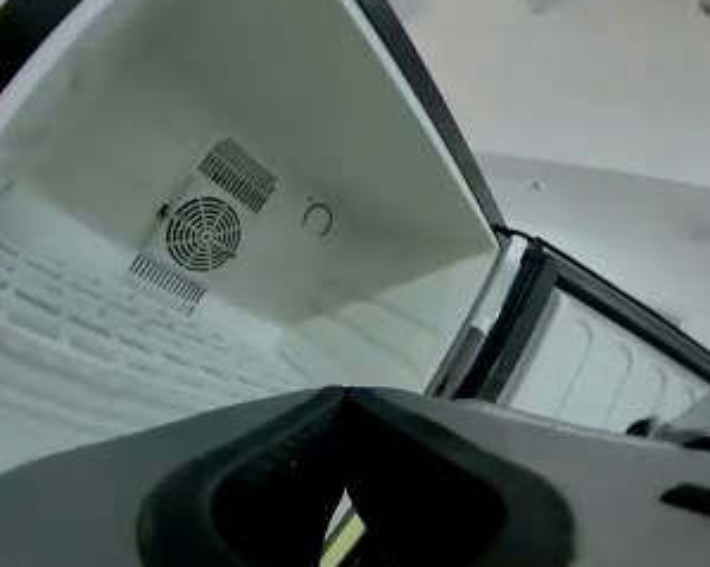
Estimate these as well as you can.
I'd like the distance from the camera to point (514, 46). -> 204.7 centimeters
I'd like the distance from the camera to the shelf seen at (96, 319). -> 22.5 centimeters
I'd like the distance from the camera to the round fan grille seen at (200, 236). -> 35.1 centimeters
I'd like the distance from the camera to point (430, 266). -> 39.5 centimeters
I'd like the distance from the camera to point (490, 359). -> 33.1 centimeters
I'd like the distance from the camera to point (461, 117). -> 211.8 centimeters
